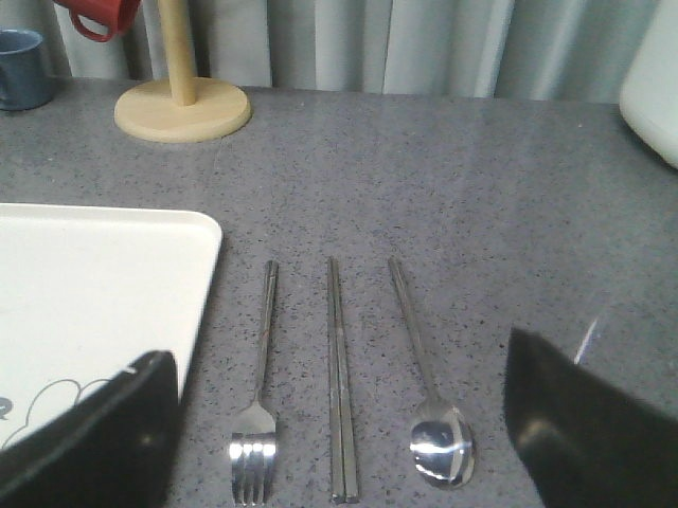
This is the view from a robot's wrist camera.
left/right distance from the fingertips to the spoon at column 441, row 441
56 mm to the right
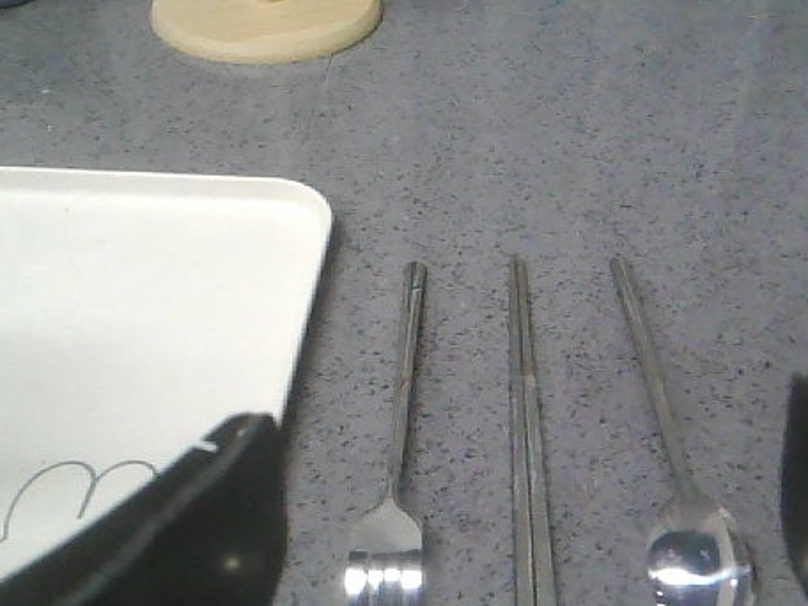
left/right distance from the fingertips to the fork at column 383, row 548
51 mm to the left
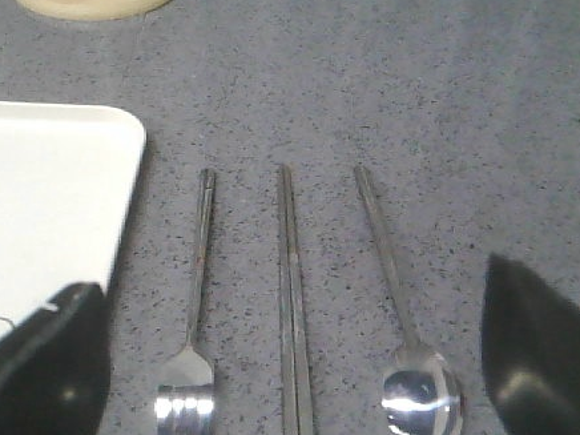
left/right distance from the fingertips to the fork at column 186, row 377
50 mm to the left
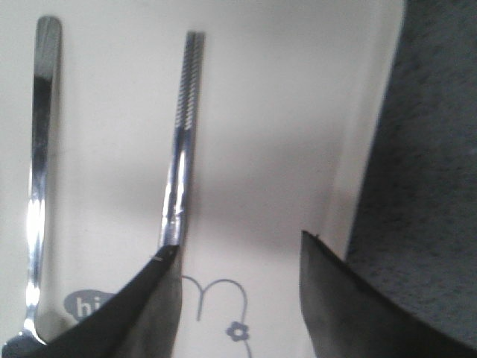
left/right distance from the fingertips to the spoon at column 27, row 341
97 mm to the left
